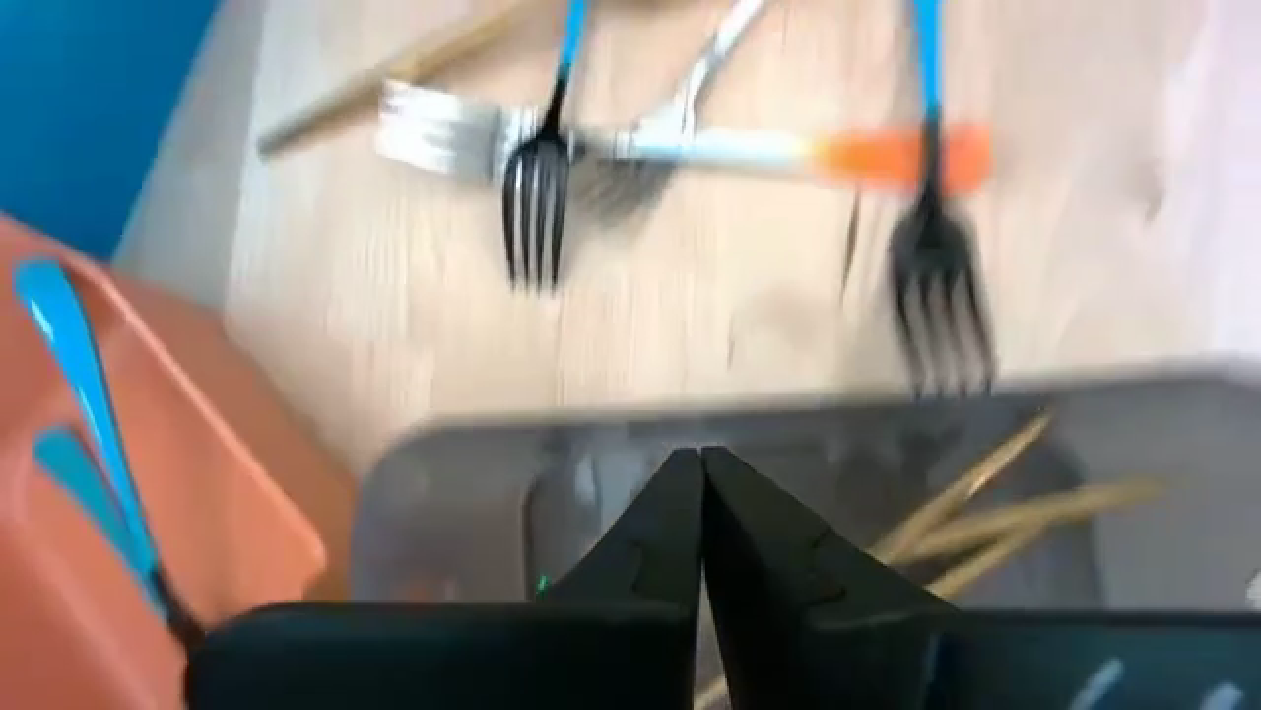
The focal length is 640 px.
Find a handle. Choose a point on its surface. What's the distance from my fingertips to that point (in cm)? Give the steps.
Where the fingertips would meet: pixel (695, 473), depth ≈ 11.0 cm
Handle: pixel (46, 292), depth ≈ 21.1 cm
Forward = object depth - fingertip depth = 21.1 - 11.0 = 10.1 cm
Right of the fingertips ≈ -20.7 cm
Down from the fingertips ≈ -4.2 cm
Distance = √(forward² + right² + down²) = √(10.1² + (-20.7)² + (-4.2)²) = 23.4 cm
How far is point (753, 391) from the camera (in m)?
0.210
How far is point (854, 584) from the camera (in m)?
0.062
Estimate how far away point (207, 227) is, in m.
0.258
